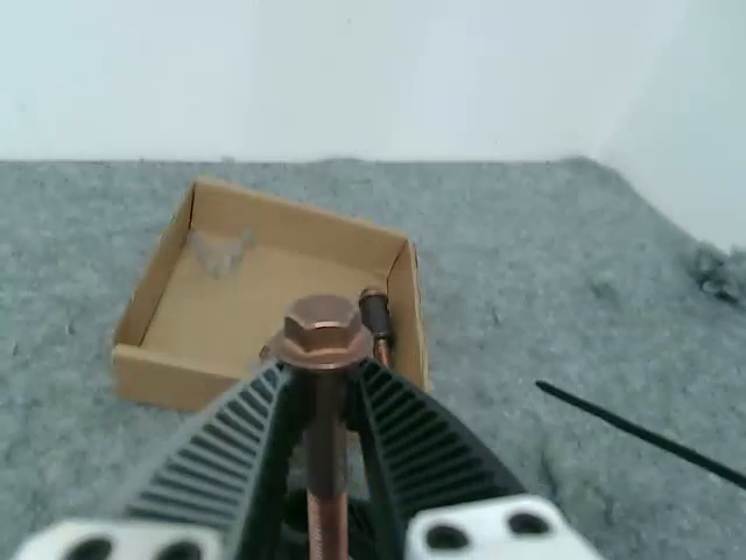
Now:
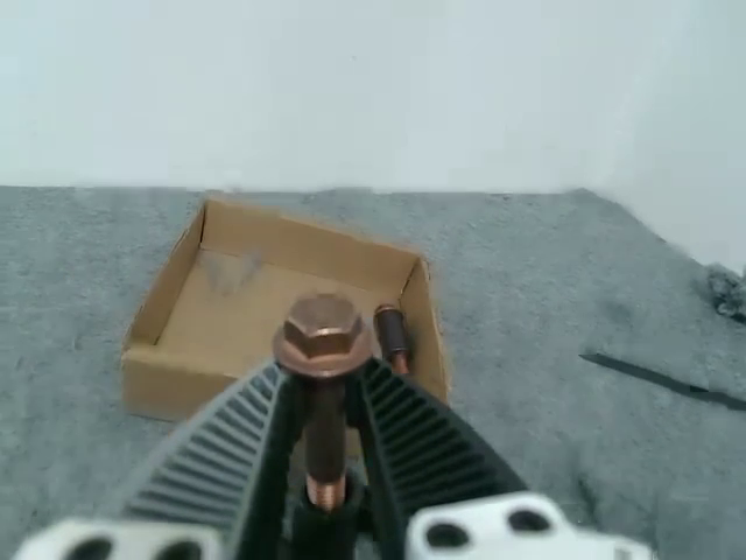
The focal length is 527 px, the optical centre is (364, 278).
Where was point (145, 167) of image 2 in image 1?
[134, 138]
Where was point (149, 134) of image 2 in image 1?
[137, 106]
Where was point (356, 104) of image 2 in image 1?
[350, 72]
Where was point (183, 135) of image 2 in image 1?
[172, 106]
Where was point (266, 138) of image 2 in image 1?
[257, 107]
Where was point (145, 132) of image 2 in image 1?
[133, 104]
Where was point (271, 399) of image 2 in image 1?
on the gripper
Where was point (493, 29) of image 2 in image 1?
out of view
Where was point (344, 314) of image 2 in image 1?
moved
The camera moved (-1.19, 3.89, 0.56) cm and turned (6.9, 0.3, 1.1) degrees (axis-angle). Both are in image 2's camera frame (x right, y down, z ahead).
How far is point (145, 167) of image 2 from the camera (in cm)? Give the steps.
In image 1: (134, 138)
Lens distortion: small
Corrected for the turn = (134, 138) rotated by (-6.9, -0.3, -1.1) degrees = (134, 208)
Shift in y = 208 - 167 = 41 px
Pixels from centre = 208 - 278 = -70 px
Depth = (focal length × move down - pixels from centre × move ahead) / shift = (527 × 3.89 - (-70) × 0.56) / 41 = (2050.03 - (-39.2)) / 41 = 2089.23 / 41 = 51.0 cm
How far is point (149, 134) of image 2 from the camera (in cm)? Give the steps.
In image 1: (137, 106)
Lens distortion: small
Corrected for the turn = (137, 106) rotated by (-6.9, -0.3, -1.1) degrees = (138, 178)
Shift in y = 178 - 134 = 44 px
Pixels from centre = 178 - 278 = -100 px
Depth = (focal length × move down - pixels from centre × move ahead) / shift = (527 × 3.89 - (-100) × 0.56) / 44 = (2050.03 - (-56)) / 44 = 2106.03 / 44 = 47.9 cm
